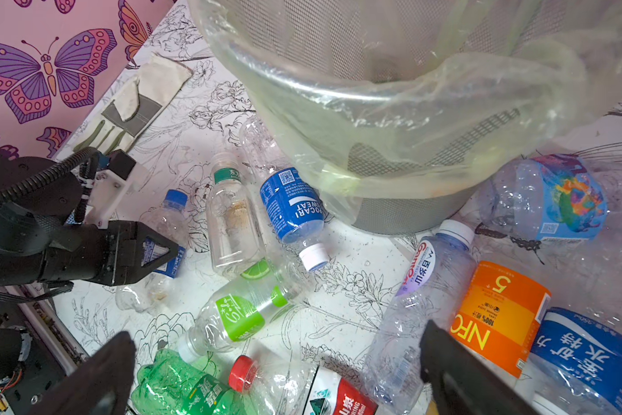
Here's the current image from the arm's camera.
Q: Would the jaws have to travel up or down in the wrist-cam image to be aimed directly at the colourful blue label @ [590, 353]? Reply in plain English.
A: Shift down, then it points at the colourful blue label @ [590, 353].
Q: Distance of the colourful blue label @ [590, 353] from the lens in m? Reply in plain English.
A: Approximately 0.233 m.
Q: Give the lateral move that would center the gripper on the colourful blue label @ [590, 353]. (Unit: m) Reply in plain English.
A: It comes to 0.245 m right.
